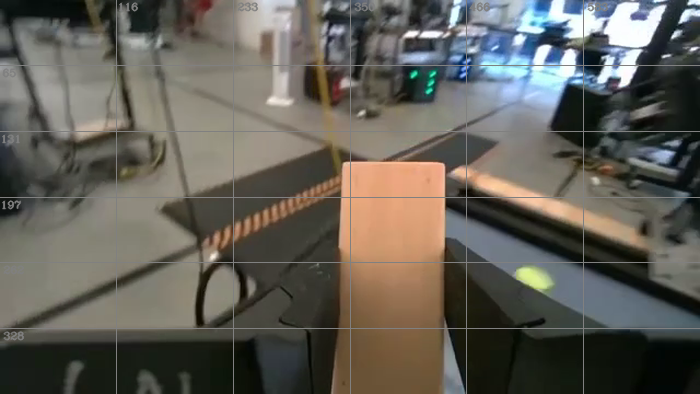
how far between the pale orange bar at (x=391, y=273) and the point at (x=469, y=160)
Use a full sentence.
As the crow flies, the pale orange bar at (x=391, y=273) to the point at (x=469, y=160) is 3.01m.
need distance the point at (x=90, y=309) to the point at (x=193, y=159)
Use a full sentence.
The distance separating the point at (x=90, y=309) and the point at (x=193, y=159) is roughly 1.32m.
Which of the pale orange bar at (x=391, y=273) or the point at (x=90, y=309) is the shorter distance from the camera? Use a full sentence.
Weighing the pale orange bar at (x=391, y=273) against the point at (x=90, y=309) for camera distance, the nearer is the pale orange bar at (x=391, y=273).
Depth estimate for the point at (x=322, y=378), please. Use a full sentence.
The z-distance from the camera to the point at (x=322, y=378) is 0.08m.
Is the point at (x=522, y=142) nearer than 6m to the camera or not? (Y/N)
Y
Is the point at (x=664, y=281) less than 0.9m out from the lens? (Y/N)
Y
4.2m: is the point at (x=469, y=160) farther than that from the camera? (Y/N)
N
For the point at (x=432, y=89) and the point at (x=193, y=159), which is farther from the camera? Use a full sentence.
Comparing how far the point at (x=432, y=89) and the point at (x=193, y=159) are from the camera, the farther is the point at (x=432, y=89).
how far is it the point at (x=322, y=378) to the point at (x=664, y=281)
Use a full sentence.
Between the point at (x=322, y=378) and the point at (x=664, y=281), the distance is 0.48m.
